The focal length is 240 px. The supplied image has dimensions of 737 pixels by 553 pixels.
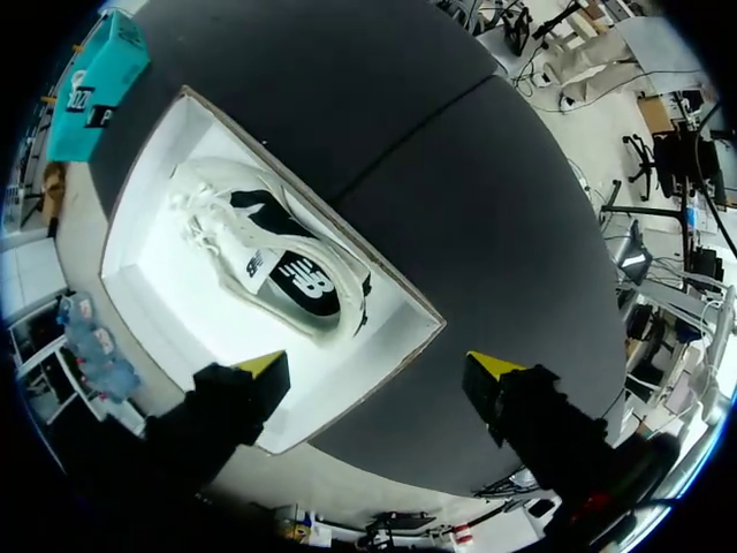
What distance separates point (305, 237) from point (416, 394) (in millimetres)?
296

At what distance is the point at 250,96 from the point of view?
0.238 m

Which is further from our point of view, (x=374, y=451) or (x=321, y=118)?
(x=374, y=451)

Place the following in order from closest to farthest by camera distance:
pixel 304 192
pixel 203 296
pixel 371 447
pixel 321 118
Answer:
pixel 304 192 → pixel 321 118 → pixel 203 296 → pixel 371 447

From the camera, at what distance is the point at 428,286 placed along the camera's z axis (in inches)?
12.27

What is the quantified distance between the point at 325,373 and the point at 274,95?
1.306 feet

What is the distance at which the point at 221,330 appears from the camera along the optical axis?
0.980 ft

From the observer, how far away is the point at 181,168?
0.657 feet

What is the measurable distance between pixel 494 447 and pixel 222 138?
0.798 m

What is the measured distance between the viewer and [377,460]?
15.35 inches

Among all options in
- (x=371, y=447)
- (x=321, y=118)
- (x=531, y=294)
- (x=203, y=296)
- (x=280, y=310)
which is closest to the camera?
(x=280, y=310)

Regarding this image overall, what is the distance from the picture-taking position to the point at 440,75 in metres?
0.250

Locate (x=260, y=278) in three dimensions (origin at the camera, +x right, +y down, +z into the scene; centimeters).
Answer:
(-9.9, 0.6, 19.7)

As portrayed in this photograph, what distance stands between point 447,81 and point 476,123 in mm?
76

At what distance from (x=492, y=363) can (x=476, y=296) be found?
25.5cm

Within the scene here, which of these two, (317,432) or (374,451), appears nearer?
(317,432)

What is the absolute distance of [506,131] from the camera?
27.3cm

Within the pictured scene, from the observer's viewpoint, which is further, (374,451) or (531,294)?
(374,451)

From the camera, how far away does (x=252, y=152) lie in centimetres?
16.7

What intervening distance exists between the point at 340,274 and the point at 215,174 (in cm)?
17.8

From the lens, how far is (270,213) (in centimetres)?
21.2

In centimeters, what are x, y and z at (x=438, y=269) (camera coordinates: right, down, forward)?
(8.3, -0.3, 30.7)

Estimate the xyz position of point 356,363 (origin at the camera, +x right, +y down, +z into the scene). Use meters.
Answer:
(-0.022, 0.117, 0.293)
